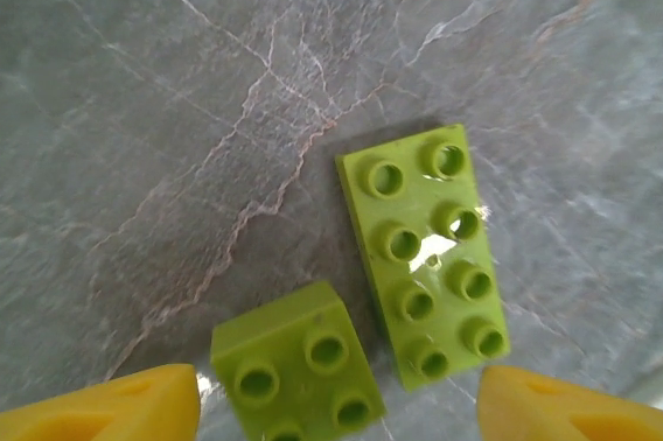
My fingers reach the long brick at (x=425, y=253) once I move 0.021m right, 0.015m up and 0.029m forward.
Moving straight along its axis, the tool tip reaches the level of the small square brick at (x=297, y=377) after 0.005m.
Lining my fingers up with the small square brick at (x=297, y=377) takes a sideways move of 0.009m left.
